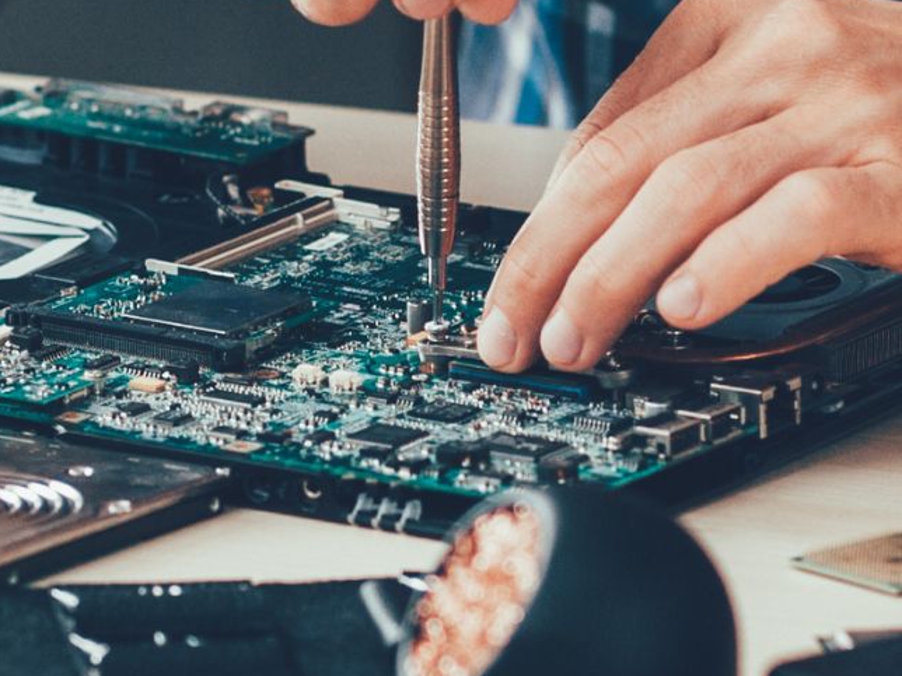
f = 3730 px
Width-wise, the metal screwdriver shaft near x=436, y=154 comes in at 0.4 inches.
The z-distance from the camera to the black processor chip near x=221, y=308 is 34.8 inches.
